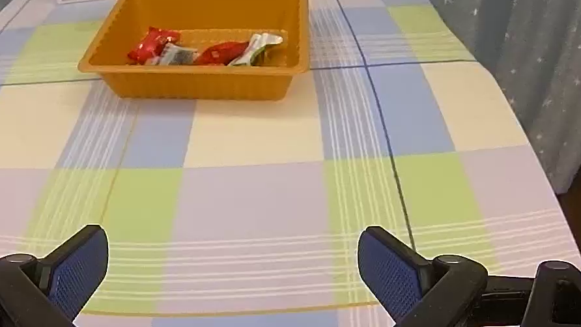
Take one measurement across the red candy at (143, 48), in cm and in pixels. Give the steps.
True span ≈ 6.8 cm
Opposite edges: (129, 59), (168, 30)
Span in pixels = √((168 - 129)² + (59 - 30)²) = 49 px
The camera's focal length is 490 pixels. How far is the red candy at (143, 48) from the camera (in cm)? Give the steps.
Depth = focal length · true span / span in pixels = 490 · 6.8 / 49 = 68.0 cm
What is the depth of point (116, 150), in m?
0.54
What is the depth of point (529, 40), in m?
1.17
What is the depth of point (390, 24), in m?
0.71
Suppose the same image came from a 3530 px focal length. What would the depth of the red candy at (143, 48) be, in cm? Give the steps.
Depth = focal length · true span / span in pixels = 3530 · 6.8 / 49 = 489.9 cm
